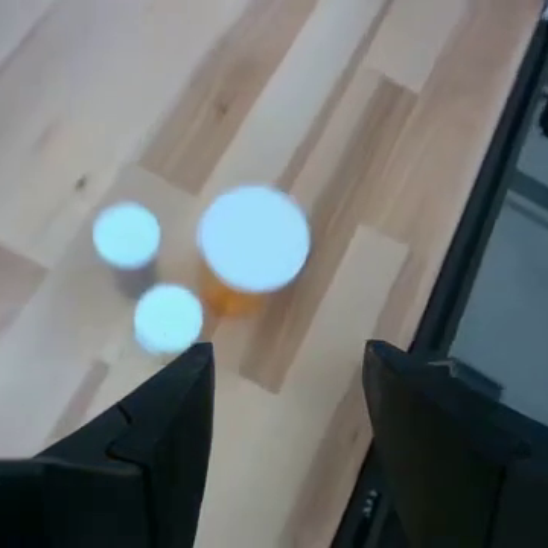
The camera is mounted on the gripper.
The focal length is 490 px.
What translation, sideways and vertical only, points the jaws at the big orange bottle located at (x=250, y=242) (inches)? left 0.3 in; up 0.0 in
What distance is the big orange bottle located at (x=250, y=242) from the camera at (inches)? 7.8 in
